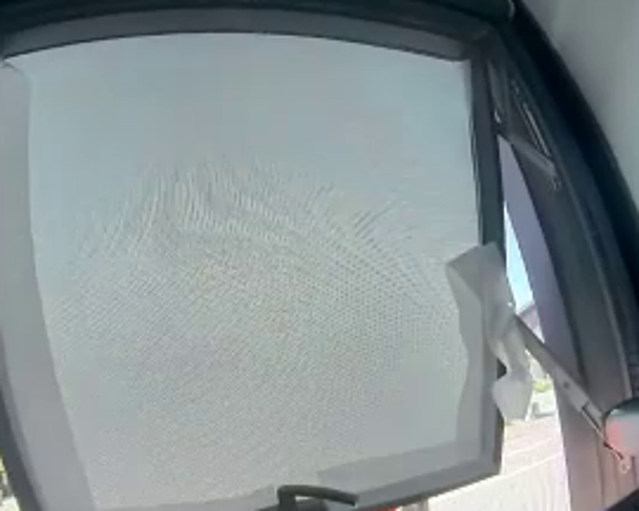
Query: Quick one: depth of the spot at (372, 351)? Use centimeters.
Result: 52.0 cm.
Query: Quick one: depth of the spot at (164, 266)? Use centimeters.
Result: 46.0 cm.
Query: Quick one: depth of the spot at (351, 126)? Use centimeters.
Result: 54.8 cm.
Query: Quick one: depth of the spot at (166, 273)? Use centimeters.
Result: 45.9 cm.
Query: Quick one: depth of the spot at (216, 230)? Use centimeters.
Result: 48.2 cm.
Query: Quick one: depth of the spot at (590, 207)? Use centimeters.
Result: 39.3 cm.
